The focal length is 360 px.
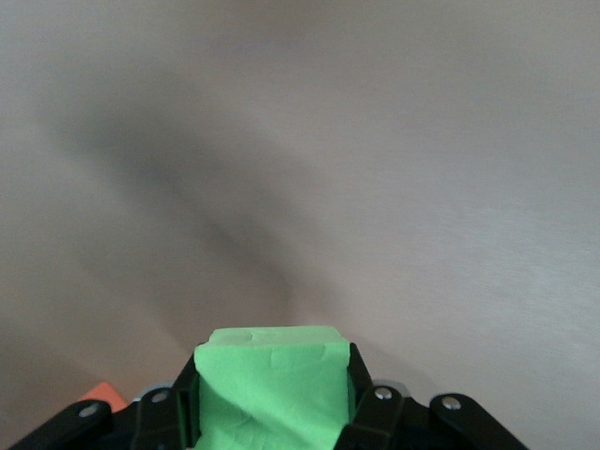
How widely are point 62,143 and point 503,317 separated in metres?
0.318

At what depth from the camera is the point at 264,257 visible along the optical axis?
23.9 centimetres

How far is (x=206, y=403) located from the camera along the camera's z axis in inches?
5.05

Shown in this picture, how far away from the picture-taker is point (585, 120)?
0.208 metres

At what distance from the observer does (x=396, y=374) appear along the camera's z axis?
23.1 centimetres

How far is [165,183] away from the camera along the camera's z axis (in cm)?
24.6

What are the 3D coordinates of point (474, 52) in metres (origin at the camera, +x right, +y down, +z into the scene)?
(0.103, -0.104, 0.214)

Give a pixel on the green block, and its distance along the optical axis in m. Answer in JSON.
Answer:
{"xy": [272, 379], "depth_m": 0.127}

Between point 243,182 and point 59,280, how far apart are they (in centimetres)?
15.6

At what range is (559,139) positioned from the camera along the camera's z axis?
21.0cm

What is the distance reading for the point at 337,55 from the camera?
0.740ft

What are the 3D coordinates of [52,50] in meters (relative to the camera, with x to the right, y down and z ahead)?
(-0.176, -0.124, 0.254)

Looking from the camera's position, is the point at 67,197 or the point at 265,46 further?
the point at 67,197

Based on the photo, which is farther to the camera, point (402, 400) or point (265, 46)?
point (265, 46)

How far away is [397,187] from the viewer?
0.224 m

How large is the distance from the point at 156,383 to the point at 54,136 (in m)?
0.191

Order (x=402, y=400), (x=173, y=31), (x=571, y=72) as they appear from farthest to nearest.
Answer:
(x=173, y=31), (x=571, y=72), (x=402, y=400)

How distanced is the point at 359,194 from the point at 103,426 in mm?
174
